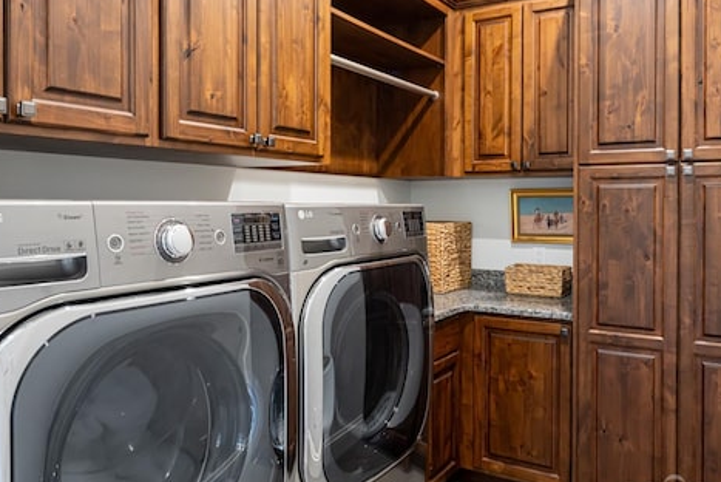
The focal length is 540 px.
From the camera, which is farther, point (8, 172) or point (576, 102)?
point (576, 102)

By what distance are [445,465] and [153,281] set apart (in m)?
2.03

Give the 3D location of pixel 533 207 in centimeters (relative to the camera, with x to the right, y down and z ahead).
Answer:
(99, -19, 302)

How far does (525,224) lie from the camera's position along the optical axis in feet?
10.0

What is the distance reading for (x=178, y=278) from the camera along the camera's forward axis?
114 centimetres

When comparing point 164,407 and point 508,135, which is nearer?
point 164,407

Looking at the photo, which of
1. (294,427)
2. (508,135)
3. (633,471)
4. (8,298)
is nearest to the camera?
(8,298)

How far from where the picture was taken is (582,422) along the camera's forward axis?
241 cm

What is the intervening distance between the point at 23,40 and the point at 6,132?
0.66 ft

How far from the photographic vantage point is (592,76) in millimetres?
2297

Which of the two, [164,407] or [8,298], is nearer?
[8,298]

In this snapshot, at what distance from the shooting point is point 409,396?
6.50 feet

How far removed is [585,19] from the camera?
2288 millimetres

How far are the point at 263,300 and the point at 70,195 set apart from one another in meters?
0.81

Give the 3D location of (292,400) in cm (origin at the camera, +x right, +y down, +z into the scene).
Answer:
(-17, 40, 142)

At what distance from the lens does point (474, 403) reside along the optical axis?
8.97 feet

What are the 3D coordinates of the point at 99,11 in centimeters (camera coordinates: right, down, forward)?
(-63, -56, 133)

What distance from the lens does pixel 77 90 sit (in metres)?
1.31

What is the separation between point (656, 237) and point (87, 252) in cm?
211

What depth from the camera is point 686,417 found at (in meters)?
2.19

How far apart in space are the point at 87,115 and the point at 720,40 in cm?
225

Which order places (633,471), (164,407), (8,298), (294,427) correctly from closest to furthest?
(8,298)
(164,407)
(294,427)
(633,471)

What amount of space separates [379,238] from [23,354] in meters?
1.05
